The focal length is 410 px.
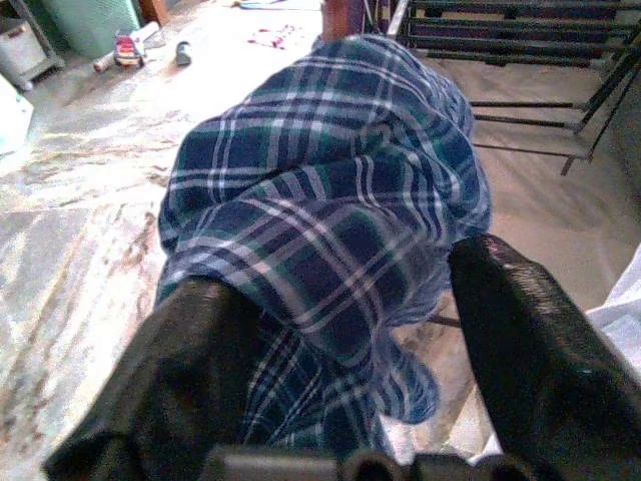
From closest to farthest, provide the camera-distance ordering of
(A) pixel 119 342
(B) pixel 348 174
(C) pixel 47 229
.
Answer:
(B) pixel 348 174 → (A) pixel 119 342 → (C) pixel 47 229

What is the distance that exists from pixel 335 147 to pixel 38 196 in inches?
58.51

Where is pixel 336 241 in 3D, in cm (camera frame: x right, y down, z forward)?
(0.3, 0.1, 8.6)

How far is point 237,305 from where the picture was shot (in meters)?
0.074

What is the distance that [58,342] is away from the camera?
93.8cm

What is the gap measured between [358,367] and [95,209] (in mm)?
1326

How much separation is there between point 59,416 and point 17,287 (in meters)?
0.412

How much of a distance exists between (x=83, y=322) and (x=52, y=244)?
318 millimetres

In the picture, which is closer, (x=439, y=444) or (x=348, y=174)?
(x=348, y=174)

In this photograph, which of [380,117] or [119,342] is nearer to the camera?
[380,117]

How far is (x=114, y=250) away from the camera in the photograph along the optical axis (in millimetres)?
1106

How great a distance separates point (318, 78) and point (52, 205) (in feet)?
4.590

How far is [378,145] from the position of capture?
115 millimetres

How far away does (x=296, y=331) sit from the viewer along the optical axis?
78 millimetres

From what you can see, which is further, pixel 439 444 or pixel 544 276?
pixel 439 444

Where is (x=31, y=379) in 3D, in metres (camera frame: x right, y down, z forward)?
(-0.623, 0.313, 0.887)

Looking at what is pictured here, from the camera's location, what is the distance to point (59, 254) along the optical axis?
111.9 centimetres

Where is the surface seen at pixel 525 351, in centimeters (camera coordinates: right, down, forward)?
(3.3, 1.9, 6.5)

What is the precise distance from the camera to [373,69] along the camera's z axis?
12.6 cm

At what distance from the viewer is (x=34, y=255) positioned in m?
1.126

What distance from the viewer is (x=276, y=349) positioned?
0.093m

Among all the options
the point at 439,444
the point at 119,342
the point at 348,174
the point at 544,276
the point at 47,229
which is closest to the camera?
the point at 544,276
